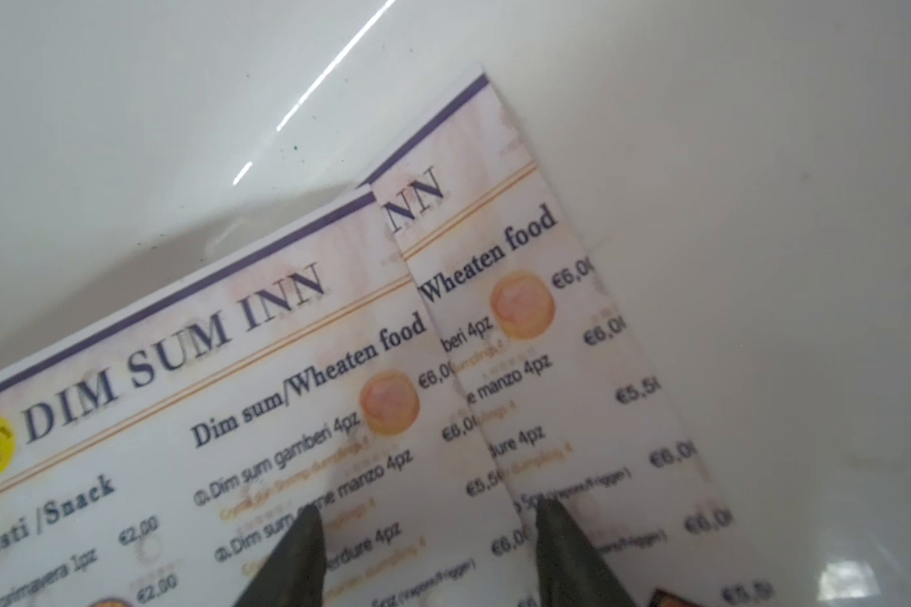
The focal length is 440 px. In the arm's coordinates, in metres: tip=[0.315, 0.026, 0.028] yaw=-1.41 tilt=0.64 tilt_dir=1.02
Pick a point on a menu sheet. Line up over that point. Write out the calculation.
Menu sheet: pixel (574, 420)
Going straight down, the gripper lands at: (437, 529)
Offset right in the picture ≈ 0.026 m
Offset up in the picture ≈ 0.024 m
Picture right, in the arm's axes = (cos(yaw), sin(yaw)) = (cos(-1.41), sin(-1.41)) = (0.160, -0.987)
Picture up, in the arm's axes = (-sin(yaw), cos(yaw)) = (0.987, 0.160)
Move = offset right × picture right + offset up × picture up = 0.026 × (0.160, -0.987) + 0.024 × (0.987, 0.160) = (0.028, -0.022) m
New position = tip + move = (0.315, 0.026) + (0.028, -0.022) = (0.343, 0.004) m
Length of the move = √(0.028² + (-0.022)²) = 0.036 m
Lined up already (within 0.02 m)? 0.036 ≥ 0.02, so no
